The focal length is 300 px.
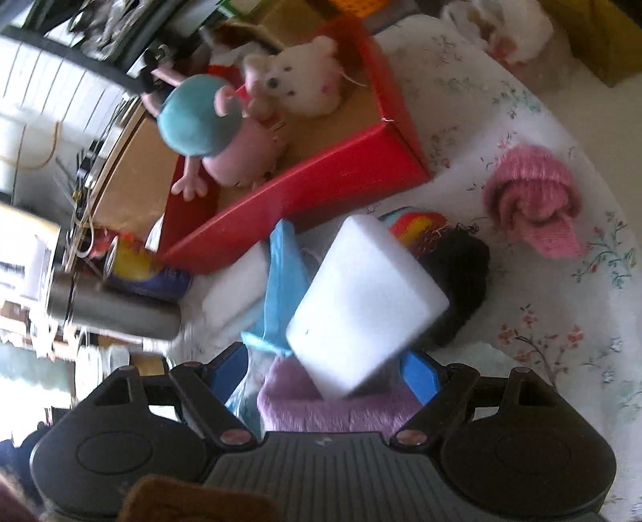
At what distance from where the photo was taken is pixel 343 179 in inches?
7.51

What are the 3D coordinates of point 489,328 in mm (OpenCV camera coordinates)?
(97, 29, 155)

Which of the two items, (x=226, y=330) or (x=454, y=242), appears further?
(x=226, y=330)

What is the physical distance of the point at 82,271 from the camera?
882 mm

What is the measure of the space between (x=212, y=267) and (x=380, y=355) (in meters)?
0.243

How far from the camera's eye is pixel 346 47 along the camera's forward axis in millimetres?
236

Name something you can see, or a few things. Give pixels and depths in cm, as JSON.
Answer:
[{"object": "white foam block", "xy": [367, 305], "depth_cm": 13.4}]

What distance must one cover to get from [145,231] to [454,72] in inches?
36.20

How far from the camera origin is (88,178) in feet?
2.077

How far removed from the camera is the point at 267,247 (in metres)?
0.261

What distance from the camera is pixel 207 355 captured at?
0.308 metres

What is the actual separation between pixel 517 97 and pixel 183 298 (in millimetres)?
423

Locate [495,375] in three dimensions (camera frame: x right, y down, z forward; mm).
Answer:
(100, 56, 146)

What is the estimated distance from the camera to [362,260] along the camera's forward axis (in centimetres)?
13.3

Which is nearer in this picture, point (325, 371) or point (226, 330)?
point (325, 371)

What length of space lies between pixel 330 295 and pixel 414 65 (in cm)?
23.8

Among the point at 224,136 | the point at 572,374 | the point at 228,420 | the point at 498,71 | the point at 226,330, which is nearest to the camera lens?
the point at 228,420

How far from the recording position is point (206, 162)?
0.860ft
